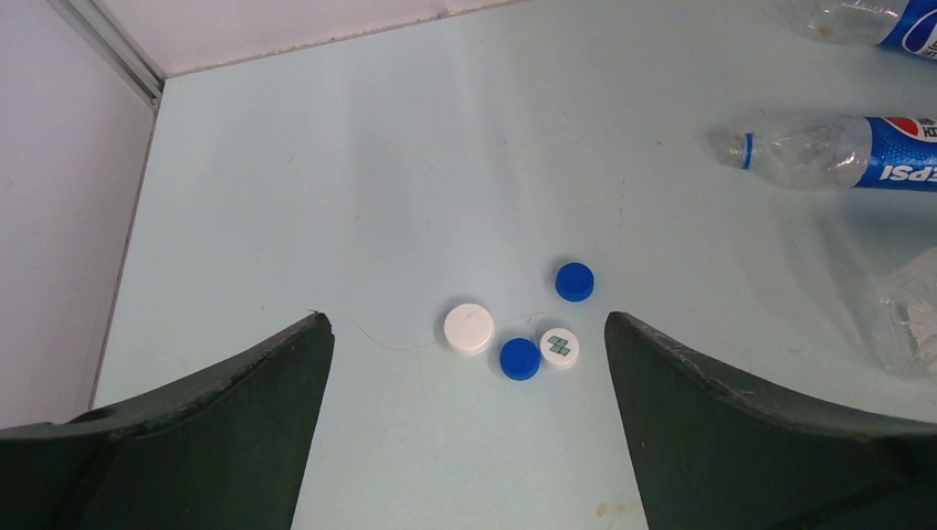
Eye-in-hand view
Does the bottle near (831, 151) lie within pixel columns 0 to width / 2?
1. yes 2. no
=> 2
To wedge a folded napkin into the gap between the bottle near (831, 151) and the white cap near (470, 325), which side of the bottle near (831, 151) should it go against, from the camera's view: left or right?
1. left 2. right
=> 1
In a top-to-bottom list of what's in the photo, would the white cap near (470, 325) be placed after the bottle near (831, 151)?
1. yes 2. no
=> 1
